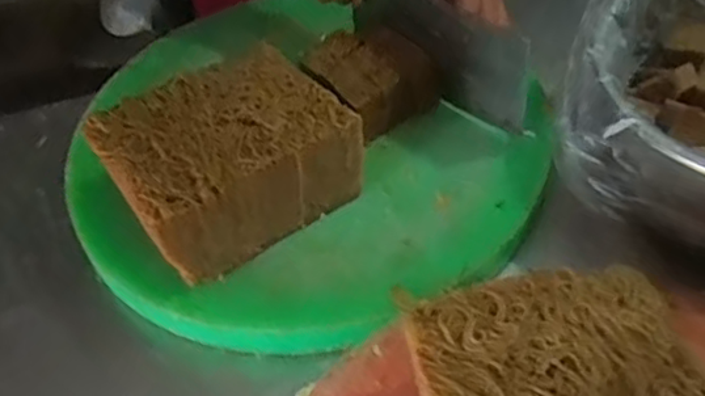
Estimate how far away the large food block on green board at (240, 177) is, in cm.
59.2
